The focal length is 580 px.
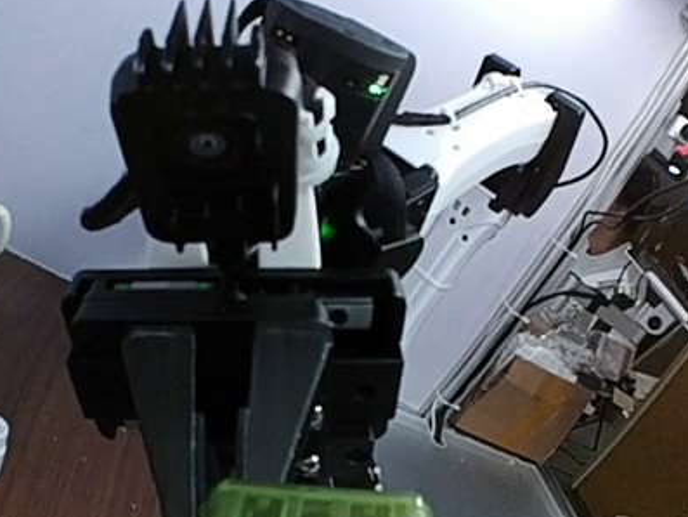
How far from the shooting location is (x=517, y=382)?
0.858 meters

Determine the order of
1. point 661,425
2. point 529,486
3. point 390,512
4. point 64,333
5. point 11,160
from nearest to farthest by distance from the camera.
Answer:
point 390,512
point 64,333
point 11,160
point 529,486
point 661,425

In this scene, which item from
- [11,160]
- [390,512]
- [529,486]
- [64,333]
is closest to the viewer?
[390,512]

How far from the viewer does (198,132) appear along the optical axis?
10.7 centimetres

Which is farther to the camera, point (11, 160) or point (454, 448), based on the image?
point (454, 448)

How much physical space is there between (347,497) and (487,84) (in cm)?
38.9

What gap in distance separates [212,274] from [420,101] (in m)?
0.572

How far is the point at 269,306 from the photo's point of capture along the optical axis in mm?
158

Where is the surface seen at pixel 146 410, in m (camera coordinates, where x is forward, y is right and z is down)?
(0.133, -0.048, 0.036)

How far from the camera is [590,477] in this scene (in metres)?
2.892

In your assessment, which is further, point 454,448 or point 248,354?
point 454,448

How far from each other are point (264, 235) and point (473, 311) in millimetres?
714

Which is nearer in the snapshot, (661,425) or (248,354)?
(248,354)

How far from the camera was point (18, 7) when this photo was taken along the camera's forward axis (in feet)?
1.900

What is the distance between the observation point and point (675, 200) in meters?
0.606

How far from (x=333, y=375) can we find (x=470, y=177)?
8.88 inches

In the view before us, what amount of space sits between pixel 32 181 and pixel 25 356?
265mm

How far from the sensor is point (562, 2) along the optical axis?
663 millimetres

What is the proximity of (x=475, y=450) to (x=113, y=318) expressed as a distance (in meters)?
0.814

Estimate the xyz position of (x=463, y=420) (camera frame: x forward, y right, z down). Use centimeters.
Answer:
(86.6, 18.6, 24.8)

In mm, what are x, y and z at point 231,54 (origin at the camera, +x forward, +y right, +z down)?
(97, -20, -36)

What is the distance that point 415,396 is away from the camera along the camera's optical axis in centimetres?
85.5

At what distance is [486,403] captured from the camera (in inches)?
33.88
